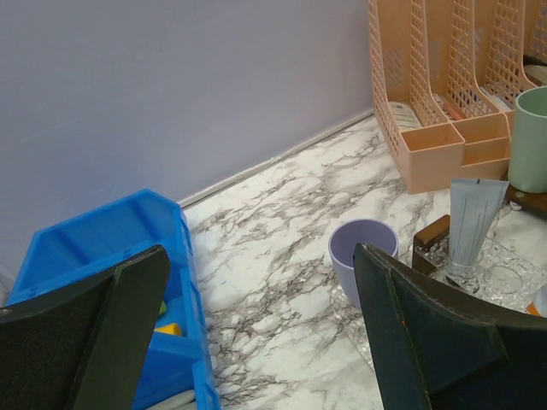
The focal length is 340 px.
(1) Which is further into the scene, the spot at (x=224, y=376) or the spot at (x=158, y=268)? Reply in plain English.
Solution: Farther: the spot at (x=224, y=376)
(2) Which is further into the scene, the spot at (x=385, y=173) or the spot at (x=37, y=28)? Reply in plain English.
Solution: Farther: the spot at (x=385, y=173)
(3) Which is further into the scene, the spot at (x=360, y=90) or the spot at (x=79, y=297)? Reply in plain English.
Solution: Farther: the spot at (x=360, y=90)
